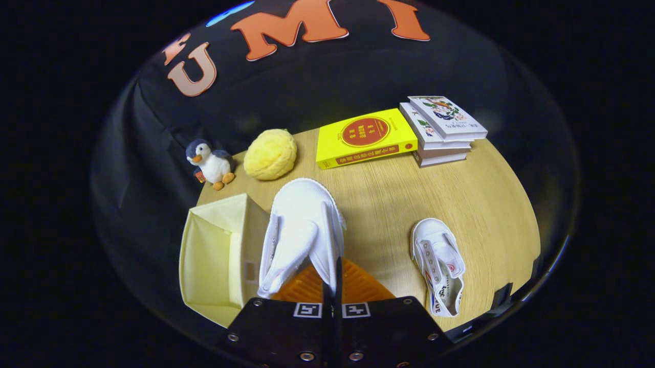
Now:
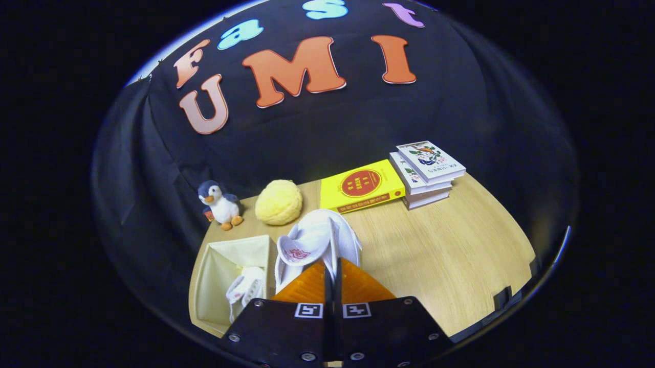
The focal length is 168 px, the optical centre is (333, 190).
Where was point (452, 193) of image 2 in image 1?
[469, 156]
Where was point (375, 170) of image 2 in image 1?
[383, 118]
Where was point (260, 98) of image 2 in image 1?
[249, 53]
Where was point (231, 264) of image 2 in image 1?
[217, 230]
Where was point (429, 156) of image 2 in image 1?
[445, 110]
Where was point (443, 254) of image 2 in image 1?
[455, 227]
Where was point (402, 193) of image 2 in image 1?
[414, 146]
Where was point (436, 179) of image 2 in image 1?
[454, 136]
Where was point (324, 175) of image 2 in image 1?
[323, 123]
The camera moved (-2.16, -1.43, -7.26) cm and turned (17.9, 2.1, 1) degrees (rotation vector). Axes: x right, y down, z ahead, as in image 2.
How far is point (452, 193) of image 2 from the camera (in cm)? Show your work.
Match in image 1: (469, 156)
Lens distortion: too large to triangulate
Depth by eye ≈ 45.2 cm
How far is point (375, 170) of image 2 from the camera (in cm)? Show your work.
Match in image 1: (383, 118)
Lens distortion: too large to triangulate
Depth by eye ≈ 54.8 cm
